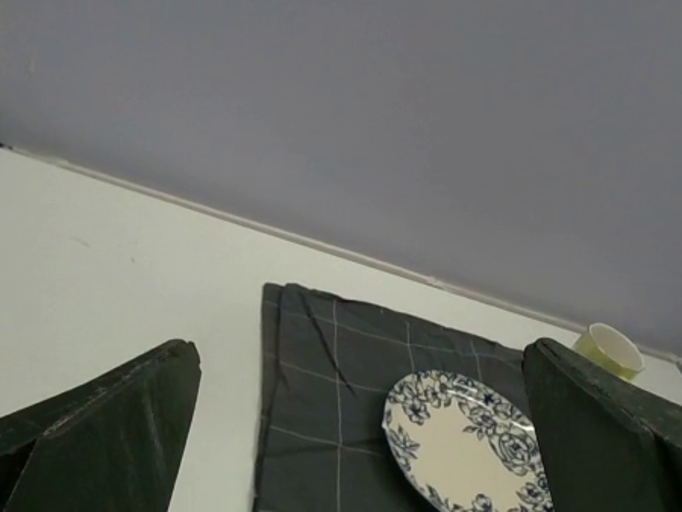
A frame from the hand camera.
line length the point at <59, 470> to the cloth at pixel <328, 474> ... 47.0 cm.
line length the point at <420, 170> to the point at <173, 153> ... 32.4 cm.
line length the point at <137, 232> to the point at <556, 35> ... 55.4 cm.
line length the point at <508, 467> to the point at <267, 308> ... 32.1 cm.
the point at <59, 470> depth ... 9.0 cm.
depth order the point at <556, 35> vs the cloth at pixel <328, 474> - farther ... The point at <556, 35>.
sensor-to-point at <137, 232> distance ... 70.9 cm.
